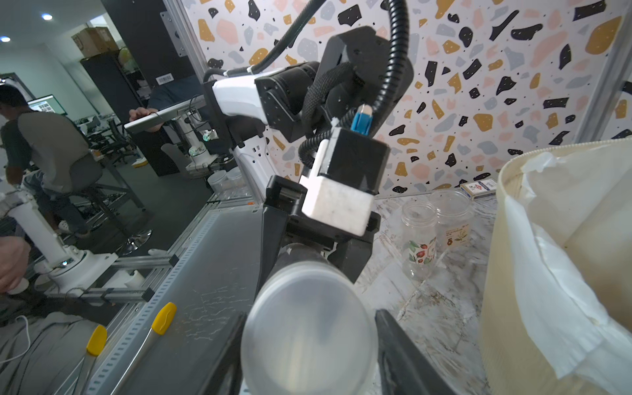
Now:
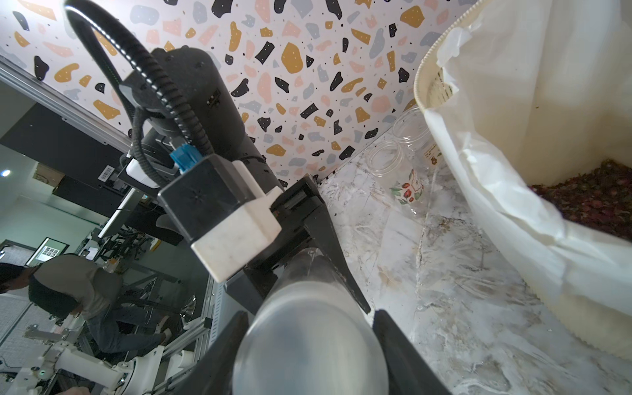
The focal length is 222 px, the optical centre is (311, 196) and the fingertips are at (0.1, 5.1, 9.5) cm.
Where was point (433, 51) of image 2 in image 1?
[523, 158]
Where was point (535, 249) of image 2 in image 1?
[579, 323]
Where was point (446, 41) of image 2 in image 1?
[537, 157]
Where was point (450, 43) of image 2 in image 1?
[539, 160]
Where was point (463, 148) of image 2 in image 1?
[536, 235]
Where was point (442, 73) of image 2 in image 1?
[521, 177]
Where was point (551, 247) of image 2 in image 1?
[595, 326]
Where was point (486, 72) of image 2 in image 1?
[547, 197]
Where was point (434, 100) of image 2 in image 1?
[511, 192]
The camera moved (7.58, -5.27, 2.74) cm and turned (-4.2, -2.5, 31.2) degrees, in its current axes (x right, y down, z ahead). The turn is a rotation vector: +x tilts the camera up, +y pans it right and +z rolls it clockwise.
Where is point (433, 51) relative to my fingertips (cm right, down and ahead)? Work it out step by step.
In image 1: (523, 158)
Lens distortion: small
Corrected for the turn = (523, 158) rotated by (4.2, 2.5, -31.2) degrees = (490, 24)
Parallax in x = 490 - 433 = 57 px
Pixels from centre = 490 - 311 = 179 px
Depth = (focal length * move right - pixels from centre * move ahead) / parallax = (222 * 7.58 - 179 * 2.74) / 57 = (1682.76 - 490.46) / 57 = 1192.3 / 57 = 20.9 cm
Right of the camera ~ 11.5 cm
Down from the camera ~ -12.7 cm
Offset = (right, down, depth) - fingertips = (11.5, -12.7, 20.9) - (0.1, 5.1, 9.5) = (11.4, -17.8, 11.4) cm
Between the fingers? no
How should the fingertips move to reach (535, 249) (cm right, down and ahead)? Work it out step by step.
In image 1: (579, 323)
Lens distortion: small
Corrected for the turn = (579, 323) rotated by (4.2, 2.5, -31.2) degrees = (625, 146)
Parallax in y = 146 - 249 = -103 px
Pixels from centre = 146 - 196 = -50 px
Depth = (focal length * move down - pixels from centre * move ahead) / parallax = (222 * (-5.27) - (-50) * 2.74) / (-103) = (-1169.94 - (-137)) / (-103) = -1032.94 / (-103) = 10.0 cm
Right of the camera = (x - centre x) * depth / focal length = (535 - 311) * 10.0 / 222 = 10.1 cm
Down from the camera = (y - centre y) * depth / focal length = (249 - 196) * 10.0 / 222 = 2.4 cm
Offset = (right, down, depth) - fingertips = (10.1, 2.4, 10.0) - (0.1, 5.1, 9.5) = (10.0, -2.7, 0.5) cm
Between the fingers? no
